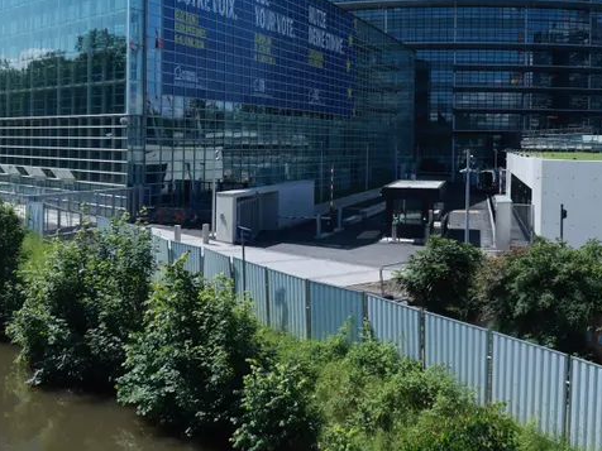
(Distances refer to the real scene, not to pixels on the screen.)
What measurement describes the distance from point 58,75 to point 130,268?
24.7m

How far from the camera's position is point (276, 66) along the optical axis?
50.3 metres

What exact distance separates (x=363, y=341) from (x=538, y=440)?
414 cm

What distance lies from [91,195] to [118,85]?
683 cm

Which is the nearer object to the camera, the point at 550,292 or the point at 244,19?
the point at 550,292

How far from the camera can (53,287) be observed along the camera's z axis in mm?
19516

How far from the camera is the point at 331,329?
17011mm

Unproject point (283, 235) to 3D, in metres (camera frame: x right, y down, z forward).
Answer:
(-0.79, 0.43, 37.29)

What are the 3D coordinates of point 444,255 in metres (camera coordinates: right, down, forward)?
(3.27, 0.67, 17.82)

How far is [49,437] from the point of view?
16861mm

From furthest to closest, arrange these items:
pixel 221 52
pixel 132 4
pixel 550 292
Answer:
1. pixel 221 52
2. pixel 132 4
3. pixel 550 292

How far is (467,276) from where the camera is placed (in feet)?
58.1

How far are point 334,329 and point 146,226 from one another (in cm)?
731

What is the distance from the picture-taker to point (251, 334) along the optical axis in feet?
54.4

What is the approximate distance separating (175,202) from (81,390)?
846 inches

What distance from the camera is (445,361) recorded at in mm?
14563

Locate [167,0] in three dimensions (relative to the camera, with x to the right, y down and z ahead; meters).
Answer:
(-6.59, -11.12, 37.97)

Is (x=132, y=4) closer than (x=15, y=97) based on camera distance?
Yes

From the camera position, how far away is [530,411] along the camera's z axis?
1323 centimetres

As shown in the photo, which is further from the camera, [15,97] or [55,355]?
[15,97]

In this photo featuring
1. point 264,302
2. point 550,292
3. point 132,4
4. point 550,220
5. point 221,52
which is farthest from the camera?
point 221,52

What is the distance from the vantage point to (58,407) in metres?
18.5

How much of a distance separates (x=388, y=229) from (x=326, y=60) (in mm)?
27017
